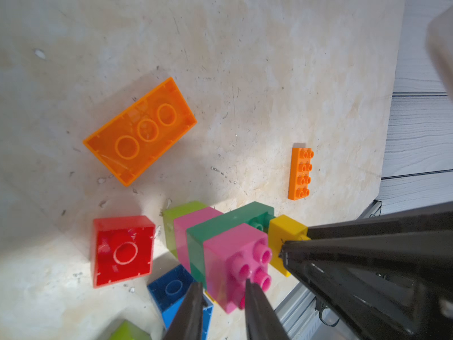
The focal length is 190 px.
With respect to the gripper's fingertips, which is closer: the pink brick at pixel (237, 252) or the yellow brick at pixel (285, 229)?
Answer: the pink brick
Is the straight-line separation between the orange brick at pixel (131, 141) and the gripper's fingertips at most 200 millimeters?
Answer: yep
